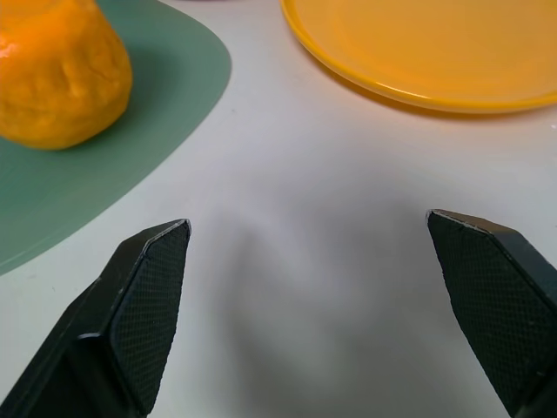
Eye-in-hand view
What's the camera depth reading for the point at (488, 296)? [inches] 2.8
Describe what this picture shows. Two dark gripper fingers are open over a white surface, with a bumpy orange object on a green mat or plate at the upper left and part of a yellow-orange plate at the upper right.
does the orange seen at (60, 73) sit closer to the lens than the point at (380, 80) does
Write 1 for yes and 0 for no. 1
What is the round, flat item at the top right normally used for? It looks like a plate, which is normally used for serving or holding food.
